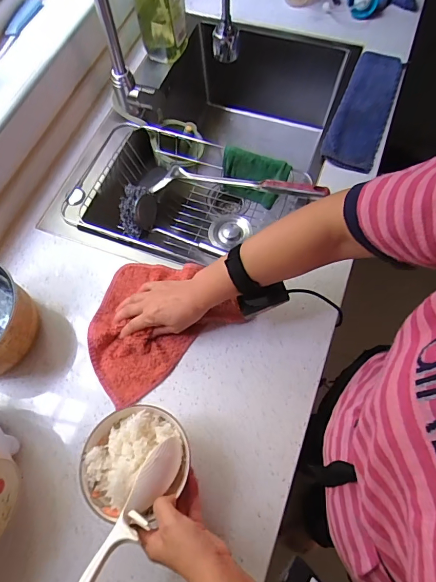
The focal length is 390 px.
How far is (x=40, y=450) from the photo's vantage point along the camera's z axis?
0.545 m

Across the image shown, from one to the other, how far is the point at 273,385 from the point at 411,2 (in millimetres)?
925

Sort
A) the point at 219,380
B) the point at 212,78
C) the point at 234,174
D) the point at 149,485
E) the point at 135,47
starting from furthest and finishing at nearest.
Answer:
the point at 212,78, the point at 135,47, the point at 234,174, the point at 219,380, the point at 149,485

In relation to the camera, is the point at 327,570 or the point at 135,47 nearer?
the point at 135,47

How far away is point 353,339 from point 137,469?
398 mm

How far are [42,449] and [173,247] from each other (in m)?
0.409

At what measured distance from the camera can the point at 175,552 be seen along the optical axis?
0.378m

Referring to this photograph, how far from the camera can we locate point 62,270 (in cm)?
66.9

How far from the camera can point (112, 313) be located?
24.77 inches

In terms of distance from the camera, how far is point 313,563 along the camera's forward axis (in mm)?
1111

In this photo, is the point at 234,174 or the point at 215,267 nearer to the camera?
the point at 215,267

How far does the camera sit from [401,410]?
298 millimetres

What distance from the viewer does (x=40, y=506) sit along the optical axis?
20.80 inches

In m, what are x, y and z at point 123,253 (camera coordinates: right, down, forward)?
(-0.166, -0.066, 0.690)

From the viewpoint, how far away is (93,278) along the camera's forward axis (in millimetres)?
661

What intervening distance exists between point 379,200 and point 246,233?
39.9 cm

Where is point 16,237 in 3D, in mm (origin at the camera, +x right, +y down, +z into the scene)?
(-360, -96, 699)

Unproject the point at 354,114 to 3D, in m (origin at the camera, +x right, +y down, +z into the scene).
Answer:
(0.269, -0.346, 0.769)

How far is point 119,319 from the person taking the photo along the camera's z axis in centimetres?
59.7

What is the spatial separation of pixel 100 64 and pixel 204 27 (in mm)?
355

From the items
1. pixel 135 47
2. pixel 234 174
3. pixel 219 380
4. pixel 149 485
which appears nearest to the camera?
pixel 149 485

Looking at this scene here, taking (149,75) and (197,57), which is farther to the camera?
(197,57)

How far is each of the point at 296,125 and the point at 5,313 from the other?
900 mm
